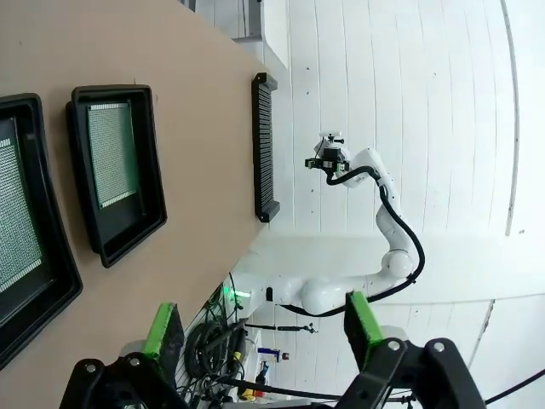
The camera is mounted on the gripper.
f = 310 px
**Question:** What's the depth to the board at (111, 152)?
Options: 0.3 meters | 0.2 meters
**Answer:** 0.3 meters

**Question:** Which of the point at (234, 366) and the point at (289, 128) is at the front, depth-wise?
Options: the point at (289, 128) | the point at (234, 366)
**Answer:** the point at (234, 366)

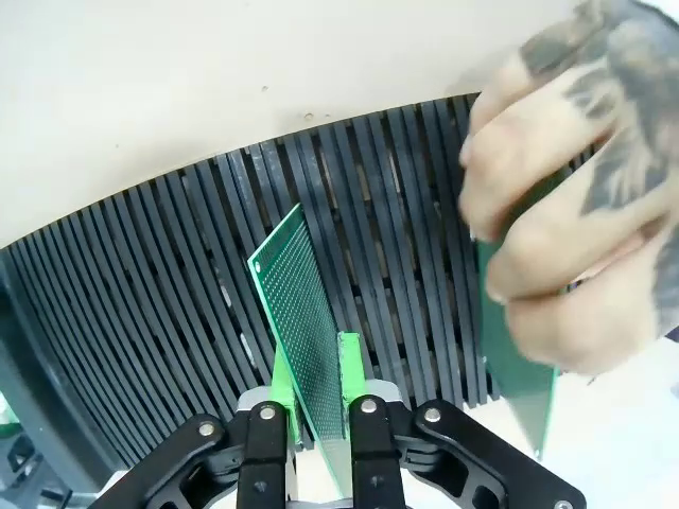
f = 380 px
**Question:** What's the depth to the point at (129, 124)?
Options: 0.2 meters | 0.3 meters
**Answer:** 0.2 meters

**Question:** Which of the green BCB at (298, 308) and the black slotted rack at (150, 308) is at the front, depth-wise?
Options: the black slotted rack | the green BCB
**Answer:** the green BCB

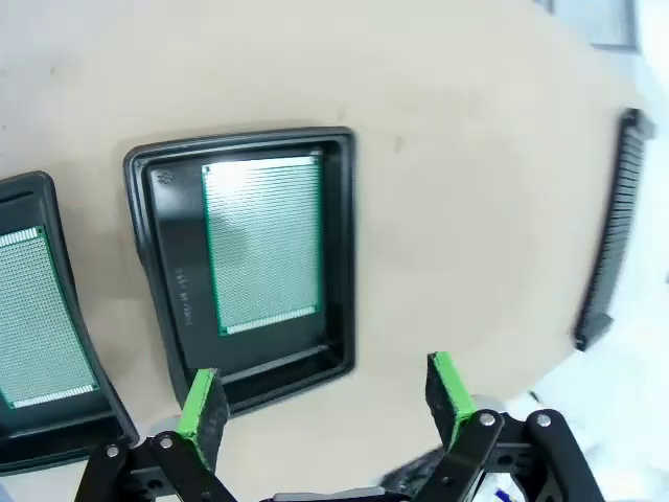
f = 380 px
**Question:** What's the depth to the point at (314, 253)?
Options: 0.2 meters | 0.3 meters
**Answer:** 0.3 meters

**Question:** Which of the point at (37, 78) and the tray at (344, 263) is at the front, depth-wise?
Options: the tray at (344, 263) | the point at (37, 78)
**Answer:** the point at (37, 78)

